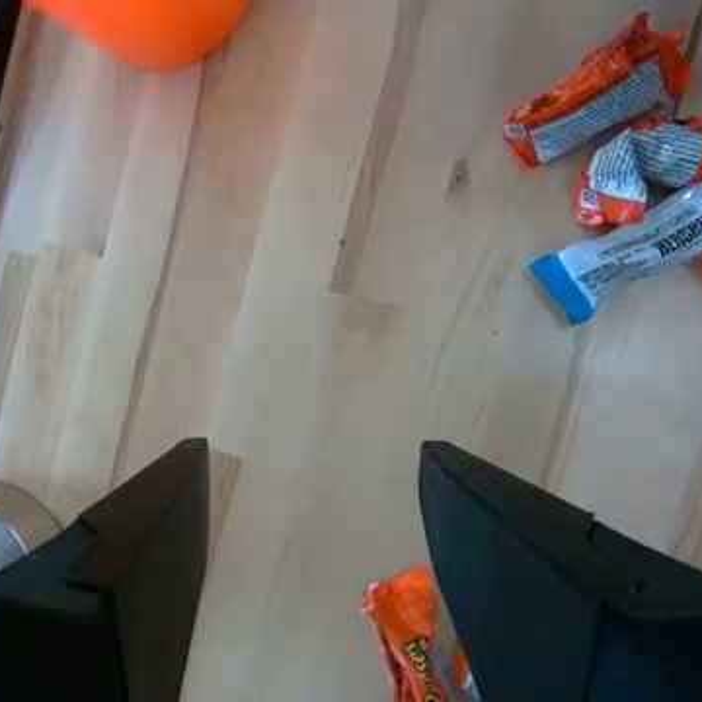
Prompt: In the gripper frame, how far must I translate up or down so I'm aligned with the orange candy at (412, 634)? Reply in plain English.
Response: Aligning the fingers with the orange candy at (412, 634), as seen in the wrist camera, takes a vertical move of 15.9 centimetres down.

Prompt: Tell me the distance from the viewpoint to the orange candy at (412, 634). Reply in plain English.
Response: The camera is separated from the orange candy at (412, 634) by 28.4 centimetres.

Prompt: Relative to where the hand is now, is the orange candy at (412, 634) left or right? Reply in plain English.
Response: From the hand's current position, the orange candy at (412, 634) is to the right.

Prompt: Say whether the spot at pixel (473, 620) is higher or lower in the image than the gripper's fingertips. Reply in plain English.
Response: The spot at pixel (473, 620) is lower in the image.

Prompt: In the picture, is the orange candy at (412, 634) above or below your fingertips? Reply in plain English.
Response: In the picture, the orange candy at (412, 634) is below the fingertips.

